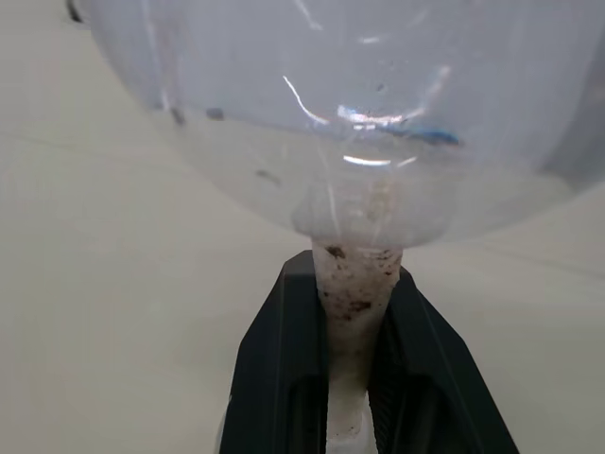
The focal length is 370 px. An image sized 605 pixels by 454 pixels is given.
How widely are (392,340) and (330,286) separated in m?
0.014

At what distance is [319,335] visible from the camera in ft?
0.200

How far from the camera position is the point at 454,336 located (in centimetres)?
6.4

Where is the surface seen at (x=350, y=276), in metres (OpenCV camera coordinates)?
(0.009, 0.008, 0.062)

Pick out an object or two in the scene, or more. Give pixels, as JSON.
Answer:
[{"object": "bowl", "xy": [358, 113]}]

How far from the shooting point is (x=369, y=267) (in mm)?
61

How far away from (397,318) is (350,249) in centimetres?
1.6

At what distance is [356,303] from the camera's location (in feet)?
0.210

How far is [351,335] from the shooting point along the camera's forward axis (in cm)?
6.7

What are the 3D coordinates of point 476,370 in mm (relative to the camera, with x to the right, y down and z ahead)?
(29, 23, 60)

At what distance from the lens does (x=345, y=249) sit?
6.1 centimetres

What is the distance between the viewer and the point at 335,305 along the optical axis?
6.5cm

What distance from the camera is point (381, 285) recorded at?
0.063 meters
